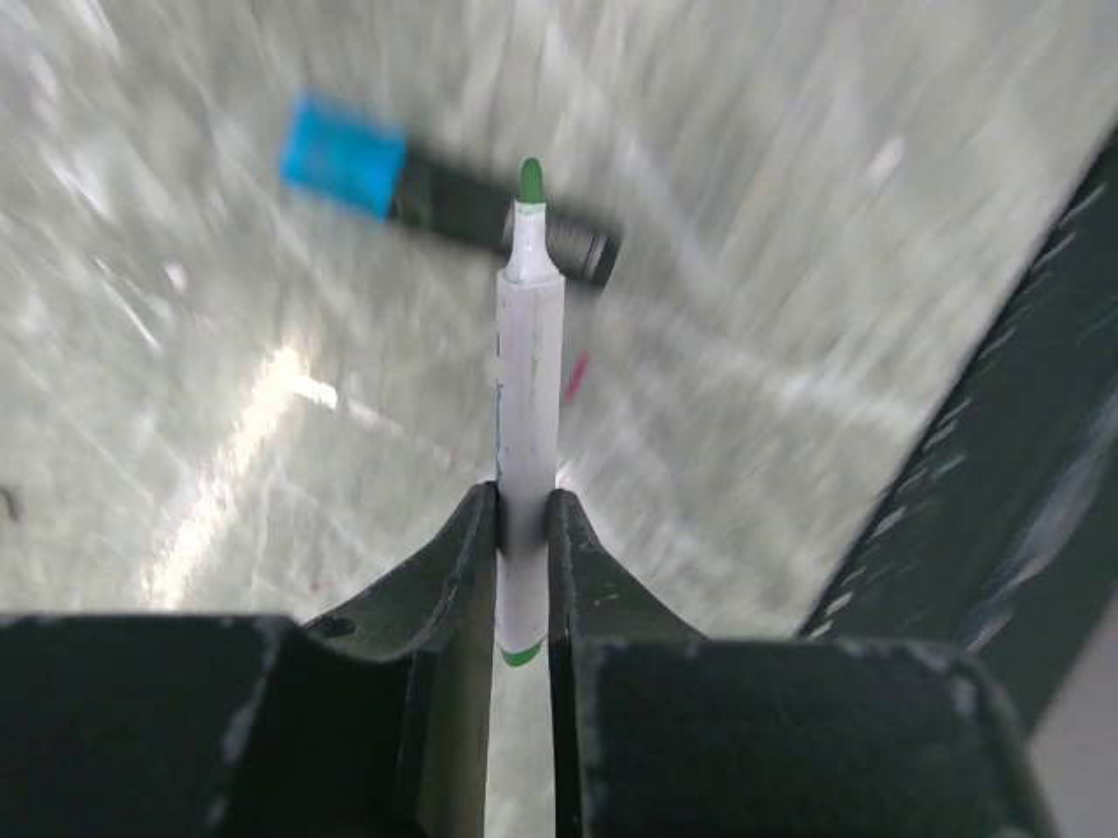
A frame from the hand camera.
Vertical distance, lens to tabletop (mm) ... 232
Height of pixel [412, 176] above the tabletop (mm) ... 17
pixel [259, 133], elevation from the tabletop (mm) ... 0
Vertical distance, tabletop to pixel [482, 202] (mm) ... 15
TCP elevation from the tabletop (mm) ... 88
